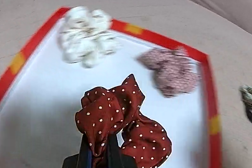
**Question:** width check, the white scrunchie at (x=85, y=40) vs 1 inch: is it wider
(1) No (2) Yes
**Answer:** (2)

**Question:** how far apart the pink patterned scrunchie at (x=171, y=71) and the red polka-dot scrunchie at (x=123, y=118)
(1) 11.8 inches (2) 2.8 inches (3) 5.8 inches
**Answer:** (3)

**Question:** What distance is the red polka-dot scrunchie at (x=123, y=118) from the camera at?
(1) 2.3 inches (2) 5.0 inches (3) 10.8 inches
**Answer:** (2)

